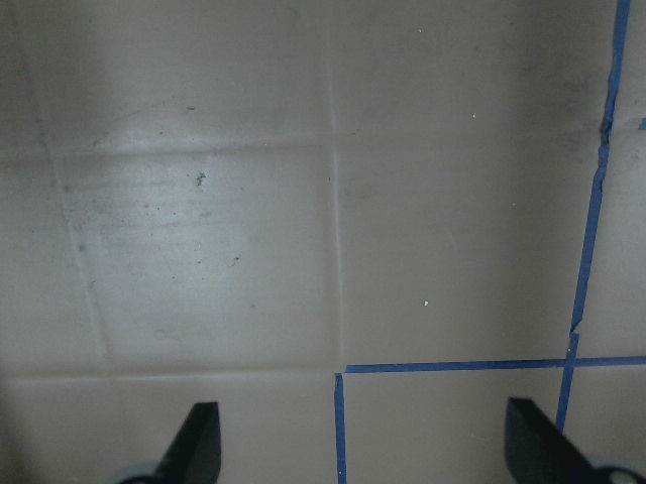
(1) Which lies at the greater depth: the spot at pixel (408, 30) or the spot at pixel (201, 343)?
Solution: The spot at pixel (201, 343).
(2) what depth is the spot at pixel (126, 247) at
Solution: 45.2 centimeters.
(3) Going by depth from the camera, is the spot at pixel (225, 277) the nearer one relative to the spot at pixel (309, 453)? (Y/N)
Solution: Y.
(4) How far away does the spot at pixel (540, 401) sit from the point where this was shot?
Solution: 49.9 centimeters.
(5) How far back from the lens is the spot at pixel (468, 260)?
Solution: 44.4 centimeters.
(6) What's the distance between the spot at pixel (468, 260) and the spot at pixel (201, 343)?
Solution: 28.3 centimeters.
